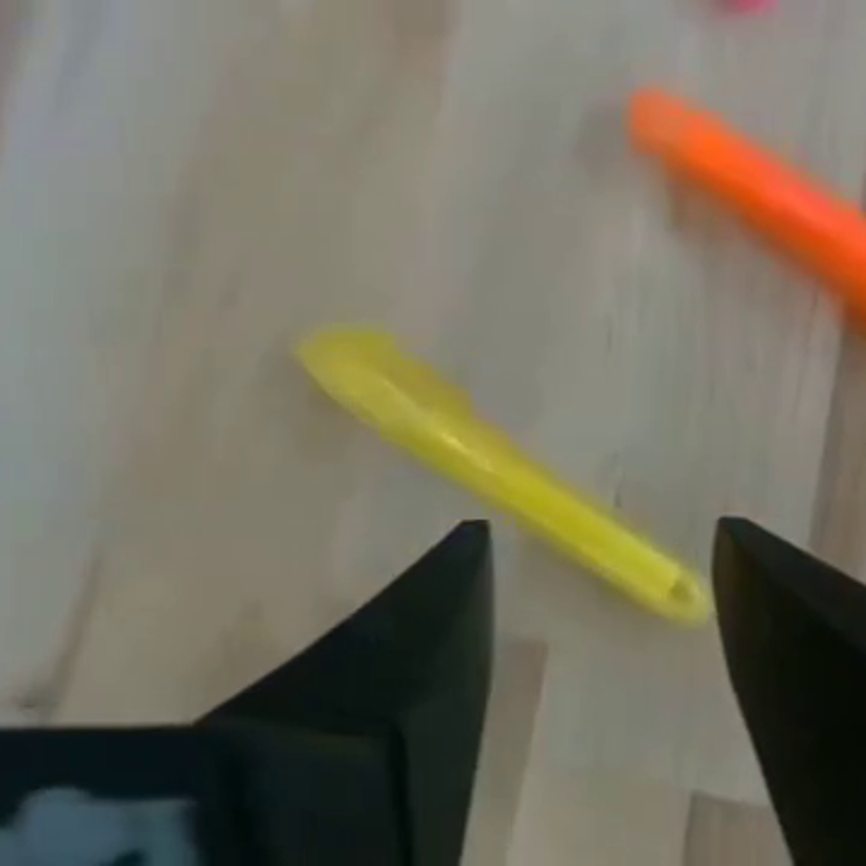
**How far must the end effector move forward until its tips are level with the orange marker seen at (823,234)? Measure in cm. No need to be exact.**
5cm along the approach axis.

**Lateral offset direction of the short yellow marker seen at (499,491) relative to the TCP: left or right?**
Left for the short yellow marker seen at (499,491).

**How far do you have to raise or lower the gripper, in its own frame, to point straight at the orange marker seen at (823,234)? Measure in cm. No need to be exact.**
It's 4cm up.

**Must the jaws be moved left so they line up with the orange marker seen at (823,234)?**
No.

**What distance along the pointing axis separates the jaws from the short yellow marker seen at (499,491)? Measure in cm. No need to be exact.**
Still 3cm.

